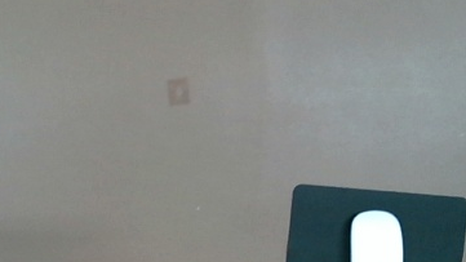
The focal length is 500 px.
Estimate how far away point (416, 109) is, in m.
0.57
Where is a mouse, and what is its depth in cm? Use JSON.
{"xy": [376, 239], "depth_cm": 57.0}
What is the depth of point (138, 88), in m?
0.57
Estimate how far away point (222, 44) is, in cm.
56.9
